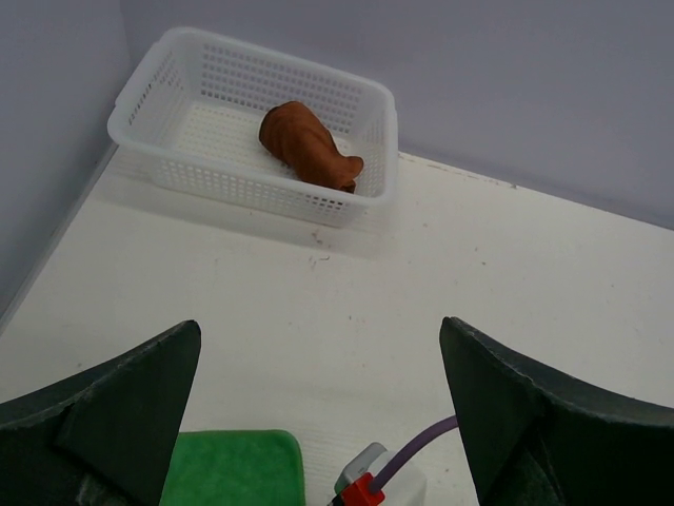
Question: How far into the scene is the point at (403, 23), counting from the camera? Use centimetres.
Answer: 56.9

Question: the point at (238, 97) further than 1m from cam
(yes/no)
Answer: No

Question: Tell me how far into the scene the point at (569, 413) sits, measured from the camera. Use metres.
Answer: 0.069

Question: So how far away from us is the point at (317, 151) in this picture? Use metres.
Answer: 0.576

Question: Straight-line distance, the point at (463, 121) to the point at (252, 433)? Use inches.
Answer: 22.6

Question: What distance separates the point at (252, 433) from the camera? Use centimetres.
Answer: 41.5

